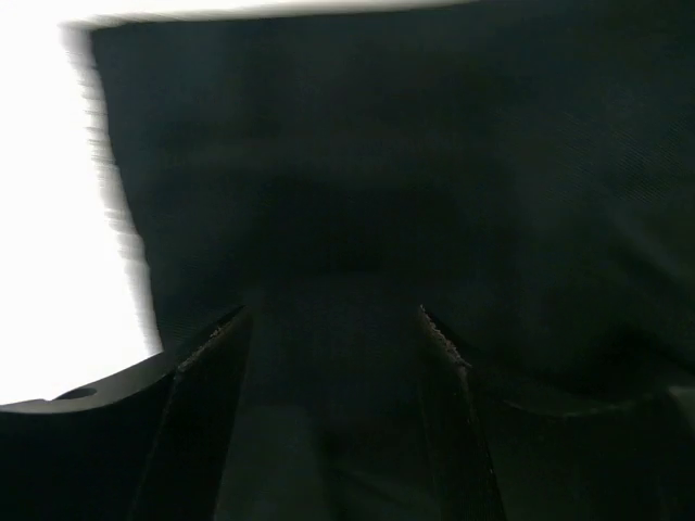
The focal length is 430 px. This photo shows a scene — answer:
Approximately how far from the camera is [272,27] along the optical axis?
0.138m

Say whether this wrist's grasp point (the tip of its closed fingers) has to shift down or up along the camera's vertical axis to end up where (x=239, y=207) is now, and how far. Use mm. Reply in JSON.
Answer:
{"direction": "up", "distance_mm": 37}

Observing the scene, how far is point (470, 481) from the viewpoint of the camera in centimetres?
7.6

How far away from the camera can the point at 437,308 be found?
17.3cm

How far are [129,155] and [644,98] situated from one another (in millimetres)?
187

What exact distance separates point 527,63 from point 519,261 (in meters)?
0.073

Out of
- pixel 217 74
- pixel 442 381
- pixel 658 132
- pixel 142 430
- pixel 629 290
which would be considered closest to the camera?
pixel 142 430

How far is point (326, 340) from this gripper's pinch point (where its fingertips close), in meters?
0.027

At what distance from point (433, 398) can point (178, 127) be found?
0.120m

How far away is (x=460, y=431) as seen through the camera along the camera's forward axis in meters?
0.083

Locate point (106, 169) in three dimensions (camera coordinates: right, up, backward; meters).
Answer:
(-0.085, 0.033, -0.149)

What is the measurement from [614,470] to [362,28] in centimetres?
14.2

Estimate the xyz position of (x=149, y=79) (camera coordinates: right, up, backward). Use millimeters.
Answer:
(-65, 61, -139)

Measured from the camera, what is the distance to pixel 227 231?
0.515ft

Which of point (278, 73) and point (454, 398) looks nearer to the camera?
point (454, 398)

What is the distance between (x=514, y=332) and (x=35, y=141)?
195mm

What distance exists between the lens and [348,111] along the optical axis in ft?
0.484

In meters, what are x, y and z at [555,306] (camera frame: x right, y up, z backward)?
(0.088, -0.018, -0.180)

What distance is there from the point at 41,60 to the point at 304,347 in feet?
0.438

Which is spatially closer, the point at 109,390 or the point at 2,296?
the point at 109,390

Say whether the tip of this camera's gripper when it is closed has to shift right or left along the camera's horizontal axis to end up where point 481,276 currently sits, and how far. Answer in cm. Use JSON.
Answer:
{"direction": "right", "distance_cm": 6.0}

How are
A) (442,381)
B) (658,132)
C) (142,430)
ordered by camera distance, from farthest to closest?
(658,132) → (442,381) → (142,430)

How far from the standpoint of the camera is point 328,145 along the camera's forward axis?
0.151 meters

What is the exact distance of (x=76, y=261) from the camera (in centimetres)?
15.8

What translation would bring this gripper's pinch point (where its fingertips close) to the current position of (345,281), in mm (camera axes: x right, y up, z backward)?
(5, 10, -17)

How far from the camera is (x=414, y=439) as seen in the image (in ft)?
0.612

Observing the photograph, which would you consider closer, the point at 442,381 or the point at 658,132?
the point at 442,381
